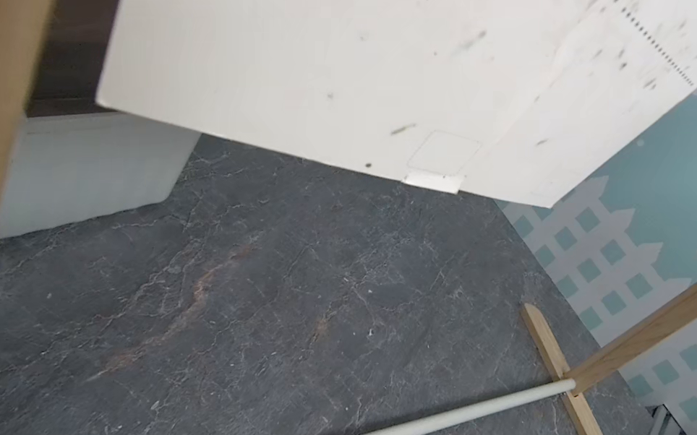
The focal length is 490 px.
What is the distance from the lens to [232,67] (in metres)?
0.10

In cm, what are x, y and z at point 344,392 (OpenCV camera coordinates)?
(0.1, 14.8, 44.9)

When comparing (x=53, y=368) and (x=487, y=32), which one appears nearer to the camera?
(x=487, y=32)

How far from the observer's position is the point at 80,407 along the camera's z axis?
0.35m

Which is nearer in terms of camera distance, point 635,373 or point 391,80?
point 391,80

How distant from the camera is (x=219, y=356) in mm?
415

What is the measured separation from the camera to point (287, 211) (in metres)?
0.54

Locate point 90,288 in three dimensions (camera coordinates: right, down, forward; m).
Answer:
(-0.186, 0.049, 0.401)

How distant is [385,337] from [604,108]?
0.39m

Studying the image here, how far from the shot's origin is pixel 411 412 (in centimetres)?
46.8

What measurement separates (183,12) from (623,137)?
0.512 feet

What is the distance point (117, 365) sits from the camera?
378 millimetres

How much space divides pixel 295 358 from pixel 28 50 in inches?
15.80

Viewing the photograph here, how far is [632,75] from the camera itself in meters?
0.14

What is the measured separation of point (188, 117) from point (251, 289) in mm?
367

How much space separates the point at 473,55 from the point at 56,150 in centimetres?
29.7

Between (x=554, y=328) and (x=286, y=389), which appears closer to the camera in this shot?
(x=286, y=389)

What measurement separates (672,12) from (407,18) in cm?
8.4

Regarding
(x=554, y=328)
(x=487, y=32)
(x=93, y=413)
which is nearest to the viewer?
(x=487, y=32)

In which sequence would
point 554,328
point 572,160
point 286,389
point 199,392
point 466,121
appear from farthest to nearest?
point 554,328
point 286,389
point 199,392
point 572,160
point 466,121

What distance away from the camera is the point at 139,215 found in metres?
0.46

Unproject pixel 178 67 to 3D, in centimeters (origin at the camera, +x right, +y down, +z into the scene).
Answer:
(-3.2, -2.8, 10.1)

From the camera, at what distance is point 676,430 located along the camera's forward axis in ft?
2.17
